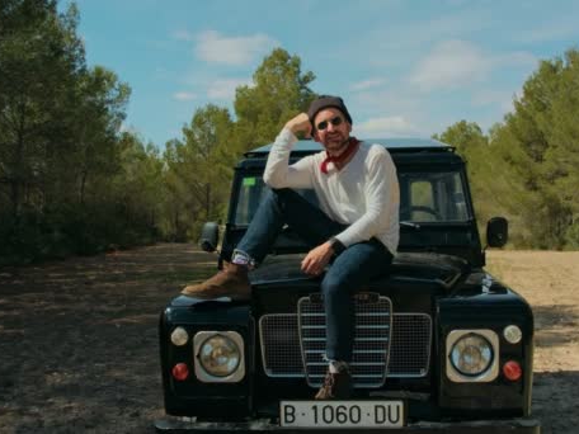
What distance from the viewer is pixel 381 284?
11.8ft

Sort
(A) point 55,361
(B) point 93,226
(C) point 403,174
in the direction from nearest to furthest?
1. (C) point 403,174
2. (A) point 55,361
3. (B) point 93,226

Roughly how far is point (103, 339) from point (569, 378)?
573 centimetres

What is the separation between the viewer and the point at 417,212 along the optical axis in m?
5.11

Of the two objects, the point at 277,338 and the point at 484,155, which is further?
the point at 484,155

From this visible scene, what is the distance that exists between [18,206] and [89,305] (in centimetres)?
1165

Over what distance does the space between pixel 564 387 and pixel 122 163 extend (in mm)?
41726

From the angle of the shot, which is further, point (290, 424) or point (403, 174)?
point (403, 174)

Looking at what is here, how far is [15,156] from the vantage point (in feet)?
70.3

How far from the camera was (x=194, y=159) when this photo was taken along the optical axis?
183 ft

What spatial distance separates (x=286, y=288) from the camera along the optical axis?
3.62 metres

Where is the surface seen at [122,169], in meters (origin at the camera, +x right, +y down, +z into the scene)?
(-9.37, -2.67, 40.51)

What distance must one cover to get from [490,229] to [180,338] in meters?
2.78

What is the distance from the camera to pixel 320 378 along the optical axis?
3.65 m

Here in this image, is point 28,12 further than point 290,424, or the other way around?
point 28,12

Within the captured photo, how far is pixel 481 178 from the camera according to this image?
1673 inches

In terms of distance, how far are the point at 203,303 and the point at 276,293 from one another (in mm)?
372

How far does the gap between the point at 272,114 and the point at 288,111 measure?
1.47m

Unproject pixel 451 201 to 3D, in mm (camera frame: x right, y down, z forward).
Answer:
(1149, -113, 5131)

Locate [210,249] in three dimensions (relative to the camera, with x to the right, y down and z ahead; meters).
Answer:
(-0.57, 0.23, 5.18)

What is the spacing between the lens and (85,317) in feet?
38.3

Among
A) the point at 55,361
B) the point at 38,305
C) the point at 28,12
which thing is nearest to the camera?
the point at 55,361

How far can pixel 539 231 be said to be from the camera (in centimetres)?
4037
